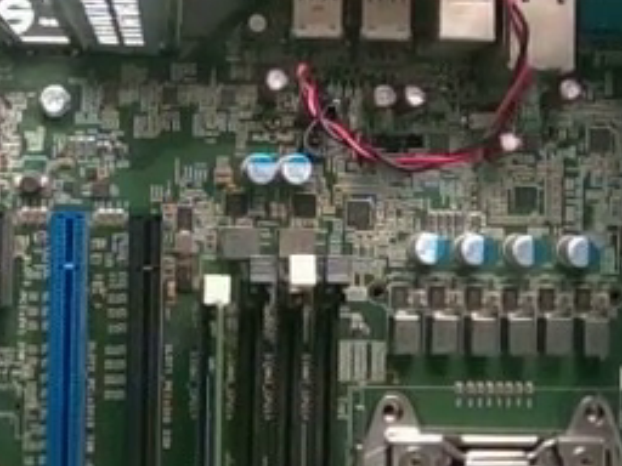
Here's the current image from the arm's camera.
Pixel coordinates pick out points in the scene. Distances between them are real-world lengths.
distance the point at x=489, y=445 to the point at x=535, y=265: 2.0 inches
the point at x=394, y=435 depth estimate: 10.6 inches
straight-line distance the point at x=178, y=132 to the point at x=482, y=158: 3.3 inches
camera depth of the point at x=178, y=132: 10.3 inches
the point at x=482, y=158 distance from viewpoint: 10.8 inches
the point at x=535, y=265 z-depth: 10.8 inches
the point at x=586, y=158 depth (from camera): 10.9 inches
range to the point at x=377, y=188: 10.6 inches
